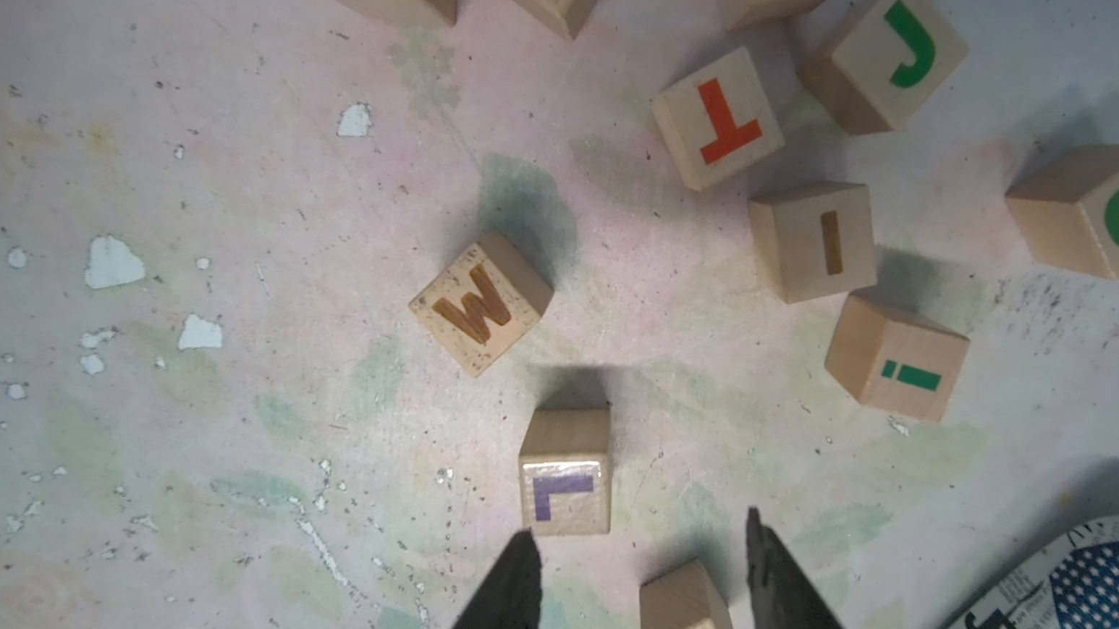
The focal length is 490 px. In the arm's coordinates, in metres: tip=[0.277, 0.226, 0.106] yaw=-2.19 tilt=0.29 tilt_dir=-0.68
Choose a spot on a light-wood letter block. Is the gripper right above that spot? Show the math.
Light-wood letter block: at (1099, 210)
Spot straight below the gripper: (630, 365)
Offset right in the picture ≈ 0.147 m
Offset up in the picture ≈ 0.058 m
Picture right, in the arm's axes = (cos(yaw), sin(yaw)) = (cos(-2.19), sin(-2.19)) = (-0.580, -0.814)
Picture up, in the arm's axes = (-sin(yaw), cos(yaw)) = (0.814, -0.580)
Move = offset right × picture right + offset up × picture up = 0.147 × (-0.580, -0.814) + 0.058 × (0.814, -0.580) = (-0.038, -0.153) m
New position = tip + move = (0.277, 0.226) + (-0.038, -0.153) = (0.239, 0.073) m
Distance to move = √((-0.038)² + (-0.153)²) = 0.158 m
Lined up (within 0.02 m)? 0.158 ≥ 0.02, so no
